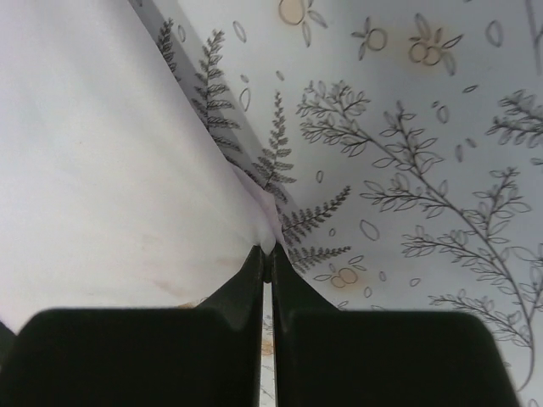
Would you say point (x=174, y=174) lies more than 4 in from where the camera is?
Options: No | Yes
Yes

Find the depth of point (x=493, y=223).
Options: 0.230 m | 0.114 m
0.114 m

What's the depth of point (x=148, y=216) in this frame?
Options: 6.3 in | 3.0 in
6.3 in

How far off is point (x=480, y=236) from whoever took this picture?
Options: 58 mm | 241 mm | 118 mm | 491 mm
118 mm

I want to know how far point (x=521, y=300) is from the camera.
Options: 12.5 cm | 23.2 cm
12.5 cm

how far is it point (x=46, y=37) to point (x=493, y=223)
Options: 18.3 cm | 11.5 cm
18.3 cm

